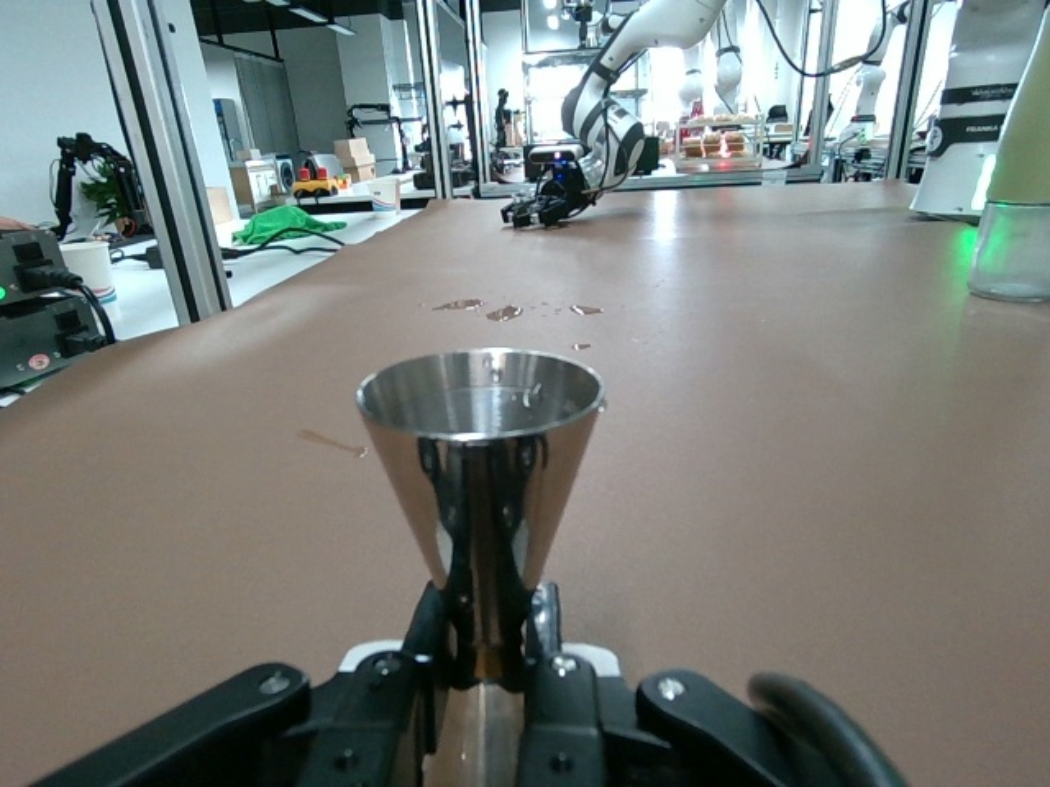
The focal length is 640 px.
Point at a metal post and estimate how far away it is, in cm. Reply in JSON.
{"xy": [133, 25], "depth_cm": 52.8}
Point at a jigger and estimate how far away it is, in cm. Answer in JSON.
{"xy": [483, 512], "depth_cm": 11.3}
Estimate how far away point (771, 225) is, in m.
1.050
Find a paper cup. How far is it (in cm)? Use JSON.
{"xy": [86, 258], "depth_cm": 73.0}
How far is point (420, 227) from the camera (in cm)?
129.1
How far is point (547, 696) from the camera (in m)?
0.110
